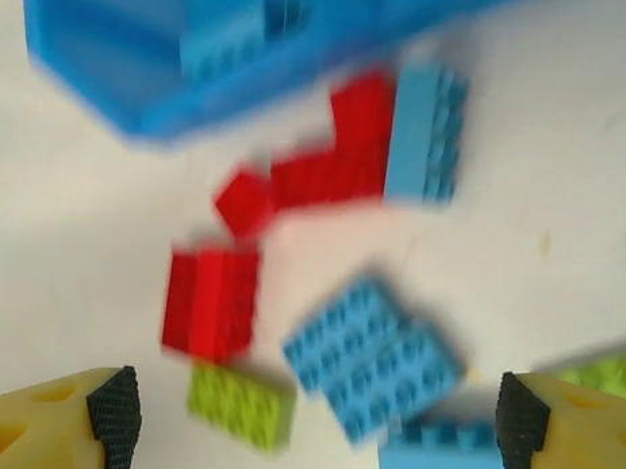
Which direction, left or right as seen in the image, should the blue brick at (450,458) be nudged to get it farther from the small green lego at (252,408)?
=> right
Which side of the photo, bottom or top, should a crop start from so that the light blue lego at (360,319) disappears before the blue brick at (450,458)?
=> top
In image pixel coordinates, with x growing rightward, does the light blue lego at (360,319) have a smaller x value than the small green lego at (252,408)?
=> no
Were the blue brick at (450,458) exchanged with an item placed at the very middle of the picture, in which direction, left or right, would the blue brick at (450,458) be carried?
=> left
